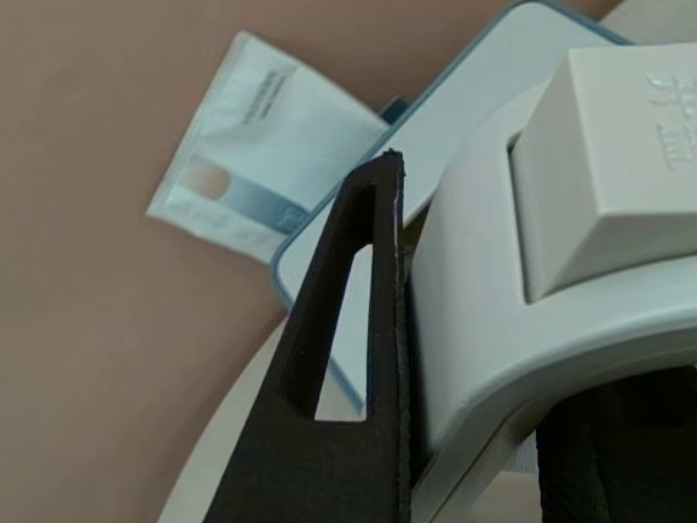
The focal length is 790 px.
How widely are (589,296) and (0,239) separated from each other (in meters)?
0.353

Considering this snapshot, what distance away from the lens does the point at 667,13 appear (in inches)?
15.38

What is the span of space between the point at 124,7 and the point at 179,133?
0.068m

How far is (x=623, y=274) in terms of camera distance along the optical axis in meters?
0.076

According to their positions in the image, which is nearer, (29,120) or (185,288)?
(29,120)

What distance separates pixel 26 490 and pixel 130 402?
3.34 inches

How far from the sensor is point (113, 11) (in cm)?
32.8

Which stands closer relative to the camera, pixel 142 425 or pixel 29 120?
pixel 29 120

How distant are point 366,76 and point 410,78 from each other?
0.028 m

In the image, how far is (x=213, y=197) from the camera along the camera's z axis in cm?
39.1

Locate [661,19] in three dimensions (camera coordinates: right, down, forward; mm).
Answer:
(163, -125, 392)

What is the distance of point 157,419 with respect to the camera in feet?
1.645

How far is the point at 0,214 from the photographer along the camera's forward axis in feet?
1.209

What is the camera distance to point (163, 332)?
1.506 ft

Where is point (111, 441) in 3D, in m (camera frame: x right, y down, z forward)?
(-0.143, 0.109, 0.496)

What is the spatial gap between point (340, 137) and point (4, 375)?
22.0cm

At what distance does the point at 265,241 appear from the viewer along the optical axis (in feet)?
1.328

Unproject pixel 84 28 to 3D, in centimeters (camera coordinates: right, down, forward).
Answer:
(-10.9, -9.7, 32.8)

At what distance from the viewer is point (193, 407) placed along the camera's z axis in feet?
1.667

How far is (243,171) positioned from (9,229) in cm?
11.1
